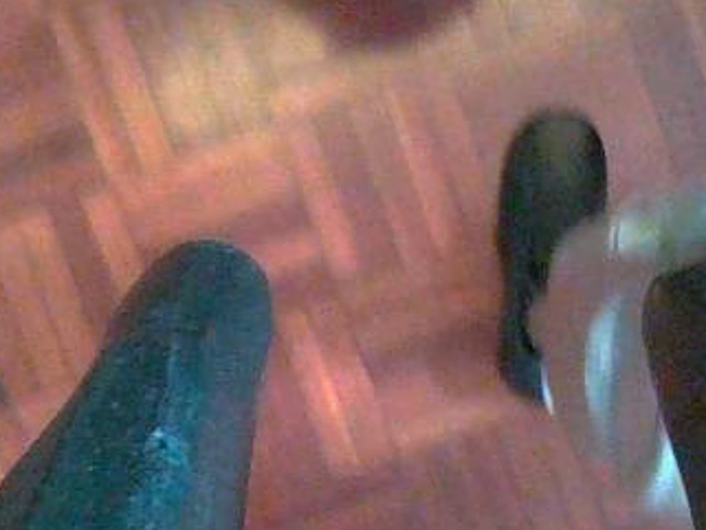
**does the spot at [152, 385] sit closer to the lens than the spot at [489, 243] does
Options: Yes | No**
Yes

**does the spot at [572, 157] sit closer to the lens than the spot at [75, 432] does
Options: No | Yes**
No

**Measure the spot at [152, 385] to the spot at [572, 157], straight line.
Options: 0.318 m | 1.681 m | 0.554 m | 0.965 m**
0.554 m

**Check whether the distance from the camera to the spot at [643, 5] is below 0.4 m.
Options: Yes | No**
No

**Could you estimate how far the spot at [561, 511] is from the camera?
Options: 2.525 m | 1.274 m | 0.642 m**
0.642 m

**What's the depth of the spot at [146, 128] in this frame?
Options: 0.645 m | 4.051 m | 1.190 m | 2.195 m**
0.645 m

